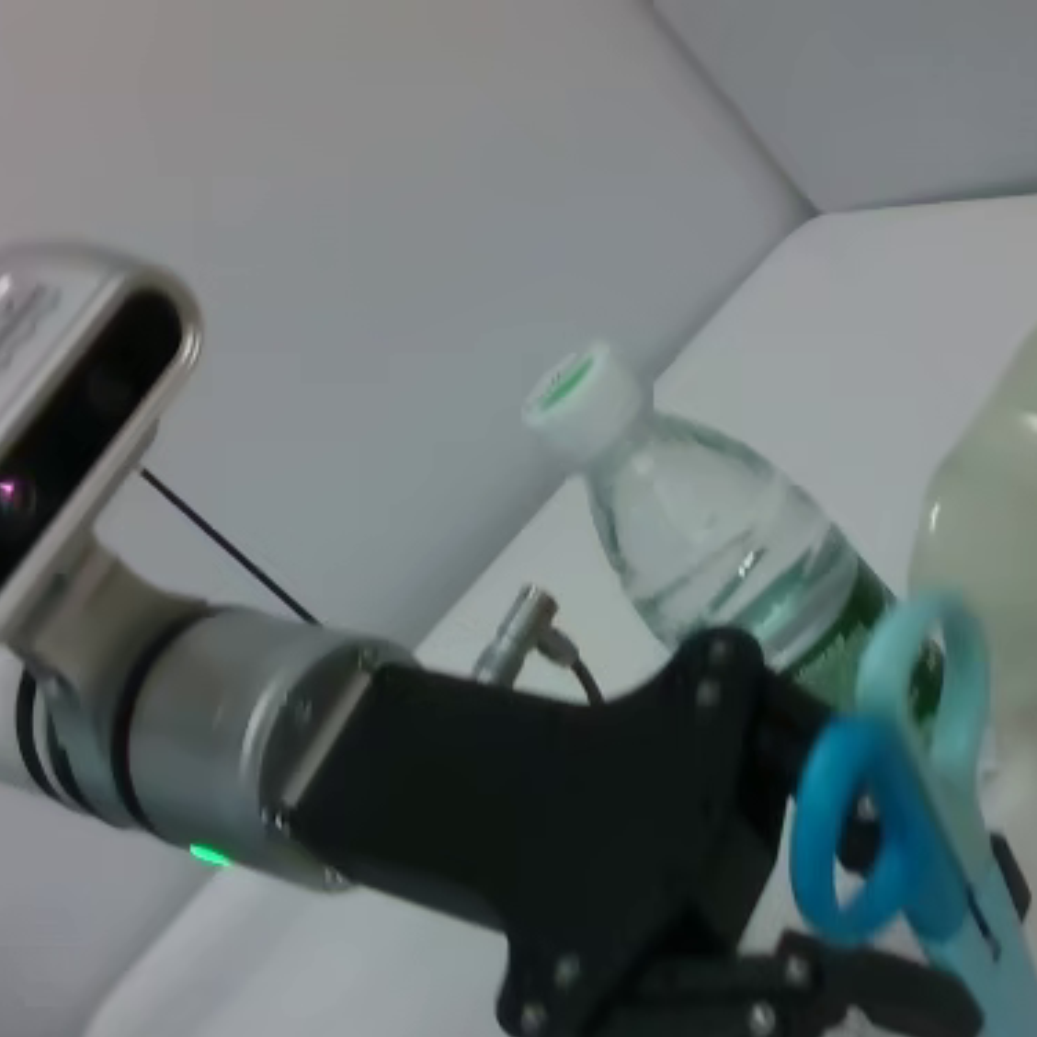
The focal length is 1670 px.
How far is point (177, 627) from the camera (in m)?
0.410
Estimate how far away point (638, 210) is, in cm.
91.2
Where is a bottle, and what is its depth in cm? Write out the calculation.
Pixel: (715, 539)
Edges: (641, 617), (757, 456)
Apparent span = sqrt((757 - 641)^2 + (617 - 456)^2) = 198 px
Actual span: about 5.5 cm
Depth = focal length * actual span / apparent span = 1670 * 5.5 / 198 = 46.4 cm
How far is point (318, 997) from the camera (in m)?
0.711
